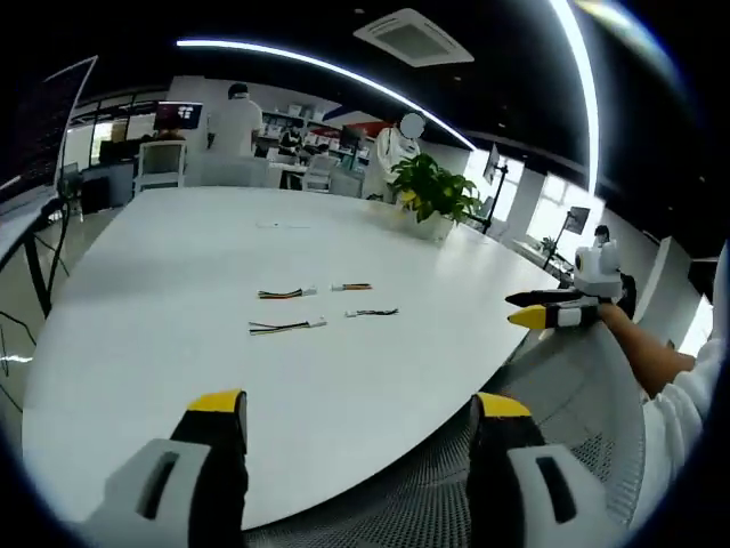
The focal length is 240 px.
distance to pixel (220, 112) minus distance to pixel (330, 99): -241 cm
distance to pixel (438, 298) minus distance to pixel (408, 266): -11 cm
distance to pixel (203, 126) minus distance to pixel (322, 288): 178 cm
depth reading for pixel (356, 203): 122 cm
